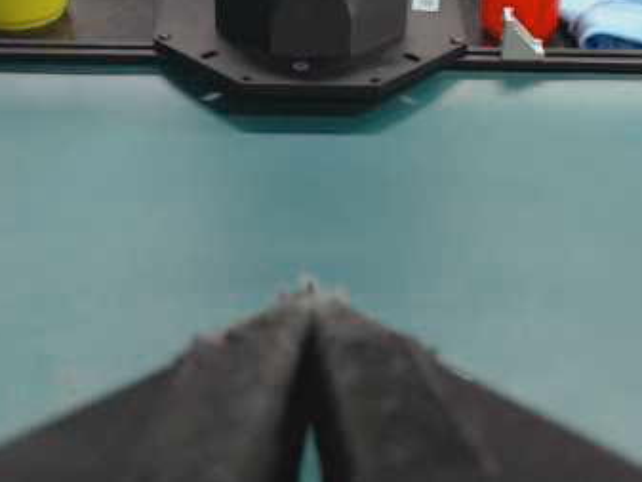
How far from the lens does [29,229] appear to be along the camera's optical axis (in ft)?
2.064

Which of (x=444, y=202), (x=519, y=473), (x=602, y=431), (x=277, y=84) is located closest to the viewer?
(x=519, y=473)

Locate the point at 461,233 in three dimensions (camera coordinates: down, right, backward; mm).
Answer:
(-4, 74, -639)

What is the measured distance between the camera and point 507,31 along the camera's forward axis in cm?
81.7

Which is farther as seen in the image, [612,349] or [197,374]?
[612,349]

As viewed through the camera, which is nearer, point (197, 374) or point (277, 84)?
point (197, 374)

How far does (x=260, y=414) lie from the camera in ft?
0.383

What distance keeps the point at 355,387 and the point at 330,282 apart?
1.564 feet

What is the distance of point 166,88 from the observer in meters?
0.771

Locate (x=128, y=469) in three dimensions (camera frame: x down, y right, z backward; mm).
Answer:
(19, -16, -98)

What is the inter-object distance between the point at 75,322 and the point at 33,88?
0.822 feet

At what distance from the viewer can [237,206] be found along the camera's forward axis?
655mm

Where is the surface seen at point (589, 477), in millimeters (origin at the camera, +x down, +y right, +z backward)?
(19, 21, -96)

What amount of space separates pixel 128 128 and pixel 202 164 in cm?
6.3

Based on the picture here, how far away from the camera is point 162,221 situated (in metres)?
0.639

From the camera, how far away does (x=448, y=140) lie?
72.4 cm

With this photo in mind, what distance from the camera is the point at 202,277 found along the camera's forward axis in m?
0.599

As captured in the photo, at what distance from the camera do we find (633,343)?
564mm

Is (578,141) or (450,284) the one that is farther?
(578,141)

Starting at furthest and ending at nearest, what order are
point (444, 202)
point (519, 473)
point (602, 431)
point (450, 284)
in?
point (444, 202), point (450, 284), point (602, 431), point (519, 473)

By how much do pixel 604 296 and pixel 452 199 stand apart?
0.111m

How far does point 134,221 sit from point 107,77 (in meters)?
0.177
